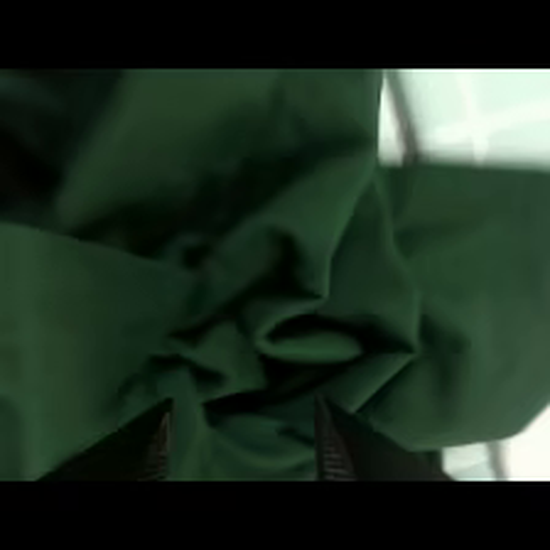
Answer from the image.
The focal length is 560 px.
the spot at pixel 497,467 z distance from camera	12.4 in
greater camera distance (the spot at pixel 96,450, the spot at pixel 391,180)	the spot at pixel 391,180
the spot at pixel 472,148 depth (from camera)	11.6 in
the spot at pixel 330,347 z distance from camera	10.6 in
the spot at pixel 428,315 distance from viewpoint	11.4 in
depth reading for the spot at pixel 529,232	11.8 in
